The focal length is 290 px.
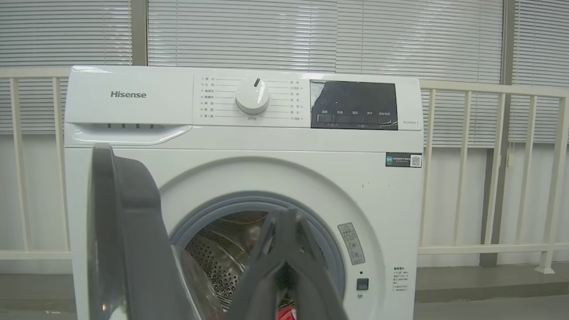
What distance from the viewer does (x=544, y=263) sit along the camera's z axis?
1.429 meters

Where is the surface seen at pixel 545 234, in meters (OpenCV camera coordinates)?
(1.434, 0.404, 1.452)

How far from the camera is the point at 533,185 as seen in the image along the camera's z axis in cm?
150.0

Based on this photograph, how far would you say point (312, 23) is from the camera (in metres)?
1.414

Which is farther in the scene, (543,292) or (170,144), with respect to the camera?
(543,292)

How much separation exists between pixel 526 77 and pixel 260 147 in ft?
5.705

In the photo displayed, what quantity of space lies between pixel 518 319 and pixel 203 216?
1485 millimetres

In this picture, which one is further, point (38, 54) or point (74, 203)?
point (38, 54)

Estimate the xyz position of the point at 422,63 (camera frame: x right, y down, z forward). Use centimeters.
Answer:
(70.5, -48.8, 147.6)

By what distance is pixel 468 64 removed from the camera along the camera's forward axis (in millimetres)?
1498

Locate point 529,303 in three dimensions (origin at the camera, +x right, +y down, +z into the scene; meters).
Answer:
(1.215, 0.703, 1.269)

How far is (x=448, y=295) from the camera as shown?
1.332 m

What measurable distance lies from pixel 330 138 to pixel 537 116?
1.588 meters

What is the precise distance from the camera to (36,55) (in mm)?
1277

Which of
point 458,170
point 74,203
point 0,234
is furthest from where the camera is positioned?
point 458,170

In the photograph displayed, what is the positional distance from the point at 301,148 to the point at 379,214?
178 millimetres

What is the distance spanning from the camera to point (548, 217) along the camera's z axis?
1.450 m

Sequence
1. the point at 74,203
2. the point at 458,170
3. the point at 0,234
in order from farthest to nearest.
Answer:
the point at 458,170 → the point at 0,234 → the point at 74,203

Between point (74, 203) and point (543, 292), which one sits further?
point (543, 292)

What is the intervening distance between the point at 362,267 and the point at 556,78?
1797mm

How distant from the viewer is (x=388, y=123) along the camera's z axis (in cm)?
47.8

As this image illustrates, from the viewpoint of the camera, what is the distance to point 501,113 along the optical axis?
4.618 feet

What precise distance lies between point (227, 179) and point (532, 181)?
178.9 centimetres
